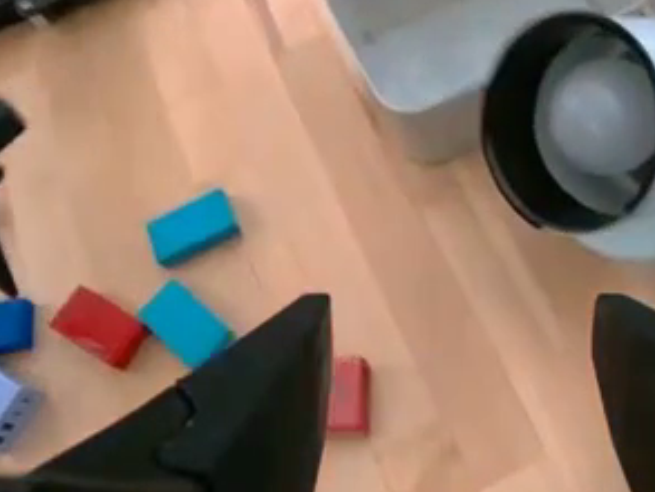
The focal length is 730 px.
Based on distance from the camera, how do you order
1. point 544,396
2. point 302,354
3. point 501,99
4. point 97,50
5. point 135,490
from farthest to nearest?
point 97,50 → point 544,396 → point 501,99 → point 302,354 → point 135,490

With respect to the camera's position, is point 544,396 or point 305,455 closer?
point 305,455

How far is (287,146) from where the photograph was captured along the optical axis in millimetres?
554

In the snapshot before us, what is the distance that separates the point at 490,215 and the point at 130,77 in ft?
1.08

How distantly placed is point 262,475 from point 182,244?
462 mm

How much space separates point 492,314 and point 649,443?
0.39m

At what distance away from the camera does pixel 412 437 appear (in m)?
0.45

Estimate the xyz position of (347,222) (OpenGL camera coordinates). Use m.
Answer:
(0.016, 0.017, -0.517)

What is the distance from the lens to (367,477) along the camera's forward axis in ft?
1.46

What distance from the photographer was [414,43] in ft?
1.82

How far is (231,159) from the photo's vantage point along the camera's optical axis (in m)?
0.56

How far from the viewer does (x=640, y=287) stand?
446mm

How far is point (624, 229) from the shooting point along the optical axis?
0.43m

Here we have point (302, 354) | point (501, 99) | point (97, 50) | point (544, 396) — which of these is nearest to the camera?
point (302, 354)

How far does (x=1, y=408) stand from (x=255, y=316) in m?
0.17

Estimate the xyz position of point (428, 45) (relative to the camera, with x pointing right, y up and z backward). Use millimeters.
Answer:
(79, 156, -552)

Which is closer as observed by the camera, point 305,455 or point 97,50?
point 305,455

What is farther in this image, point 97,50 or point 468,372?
point 97,50

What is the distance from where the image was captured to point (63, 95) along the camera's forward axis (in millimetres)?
632

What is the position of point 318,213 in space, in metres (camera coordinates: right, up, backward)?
(-0.005, 0.024, -0.525)

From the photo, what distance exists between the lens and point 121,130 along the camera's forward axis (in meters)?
0.60

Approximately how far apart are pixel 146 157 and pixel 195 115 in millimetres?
51
